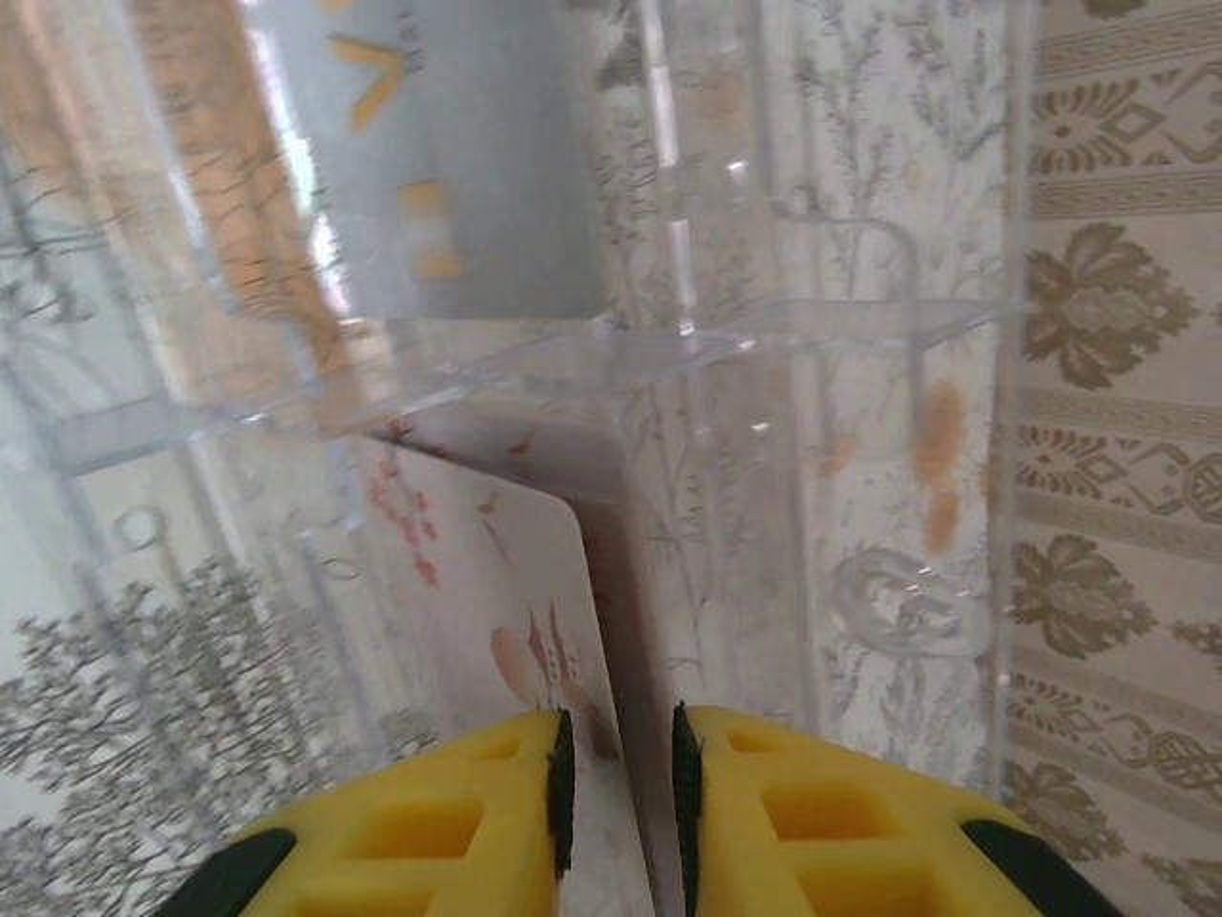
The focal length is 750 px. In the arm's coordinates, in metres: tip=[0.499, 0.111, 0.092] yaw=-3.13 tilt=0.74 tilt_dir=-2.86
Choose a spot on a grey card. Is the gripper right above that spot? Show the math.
Grey card: at (440, 174)
Spot straight below the gripper: (538, 684)
Gap right in the picture ≈ 0.020 m (measured parallel to the ground, though from here the point appears left of the landing spot)
Gap up in the picture ≈ 0.075 m
Picture right, in the arm's axes = (cos(yaw), sin(yaw)) = (cos(-3.13), sin(-3.13)) = (-1.000, -0.012)
Picture up, in the arm's axes = (-sin(yaw), cos(yaw)) = (0.012, -1.000)
Move = gap right · picture right + gap up · picture up = 0.020 · (-1.000, -0.012) + 0.075 · (0.012, -1.000) = (-0.019, -0.075) m
New position = tip + move = (0.499, 0.111) + (-0.019, -0.075) = (0.480, 0.036) m
Length of the move = √((-0.019)² + (-0.075)²) = 0.077 m
Lined up (within 0.02 m)? 0.077 ≥ 0.02, so no
